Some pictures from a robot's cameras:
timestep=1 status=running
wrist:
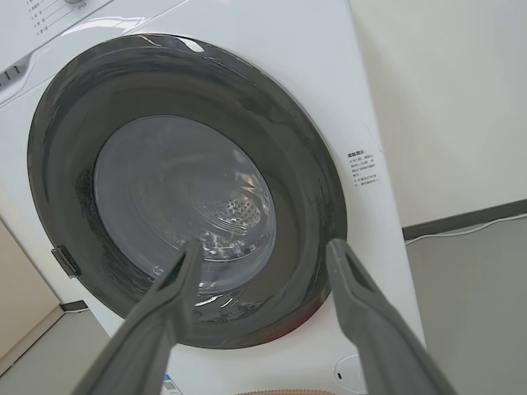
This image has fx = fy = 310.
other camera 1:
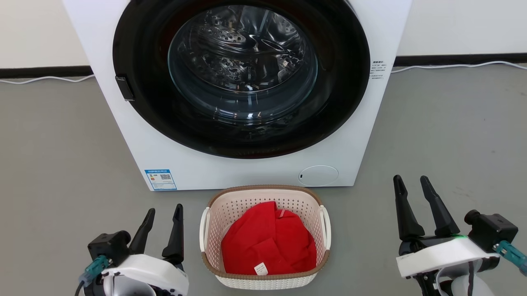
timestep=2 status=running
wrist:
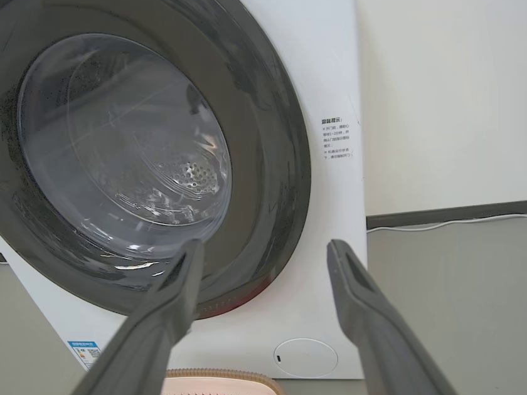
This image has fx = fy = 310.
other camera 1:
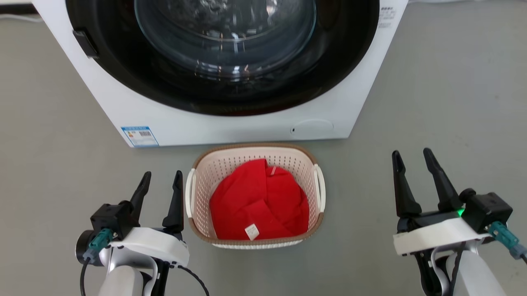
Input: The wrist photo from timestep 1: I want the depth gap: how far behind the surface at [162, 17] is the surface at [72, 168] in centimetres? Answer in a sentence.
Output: Depth difference is 9 centimetres.
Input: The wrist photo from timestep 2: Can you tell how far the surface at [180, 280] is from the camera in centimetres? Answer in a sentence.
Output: It's 8 centimetres away.
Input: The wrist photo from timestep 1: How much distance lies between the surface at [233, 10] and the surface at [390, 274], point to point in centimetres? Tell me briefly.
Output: Around 40 centimetres, point to point.
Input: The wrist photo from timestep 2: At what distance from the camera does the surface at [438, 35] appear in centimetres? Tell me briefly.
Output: 66 centimetres, roughly.
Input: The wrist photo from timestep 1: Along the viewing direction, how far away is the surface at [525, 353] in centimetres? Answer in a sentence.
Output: The camera is 54 centimetres from the surface at [525, 353].
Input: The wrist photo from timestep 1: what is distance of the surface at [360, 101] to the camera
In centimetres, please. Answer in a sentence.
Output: It's about 37 centimetres away.
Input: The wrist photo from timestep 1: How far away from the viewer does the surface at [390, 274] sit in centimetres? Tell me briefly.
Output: About 44 centimetres from the camera.
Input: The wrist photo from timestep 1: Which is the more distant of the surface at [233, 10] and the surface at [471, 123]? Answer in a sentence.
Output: The surface at [471, 123] lies farther out.
